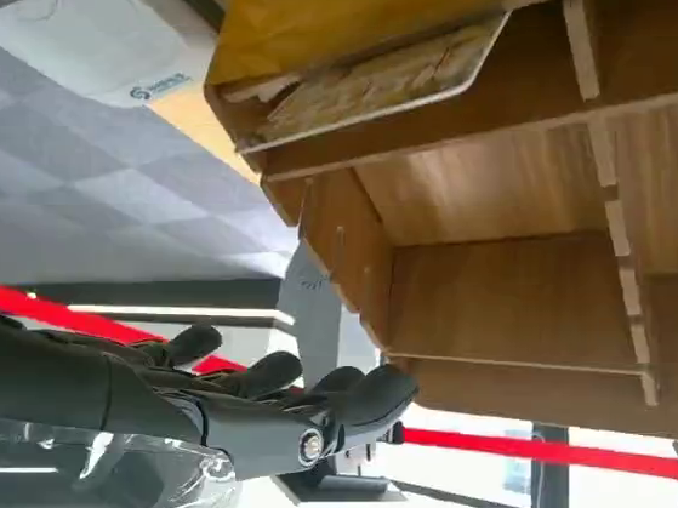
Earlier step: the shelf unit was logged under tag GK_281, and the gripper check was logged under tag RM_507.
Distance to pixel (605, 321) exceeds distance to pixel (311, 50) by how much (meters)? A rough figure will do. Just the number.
0.06
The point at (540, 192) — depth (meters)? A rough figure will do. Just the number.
0.21
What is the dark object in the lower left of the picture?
A robotic hand
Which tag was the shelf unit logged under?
GK_281
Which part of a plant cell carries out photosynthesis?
The chloroplast
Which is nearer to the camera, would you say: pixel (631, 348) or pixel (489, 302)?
pixel (631, 348)
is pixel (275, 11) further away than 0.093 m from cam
yes
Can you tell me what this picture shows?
A dark robotic hand with several fingers reaches in front of an open wooden shelf unit in a room with a checkered grey floor, seen at a tilted angle.
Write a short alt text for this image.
Tilted view of a black robotic hand near an open wooden shelf unit.
